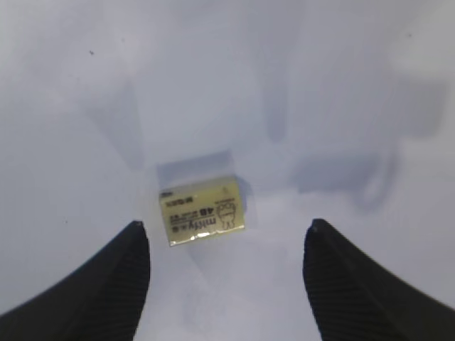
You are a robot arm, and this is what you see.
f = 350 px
How far left/right must the TCP travel to sit in line with the yellow eraser? No need to be exact.
Approximately 8 mm to the left.

Let me know the depth of the yellow eraser. No need to be exact.
It's 139 mm away.

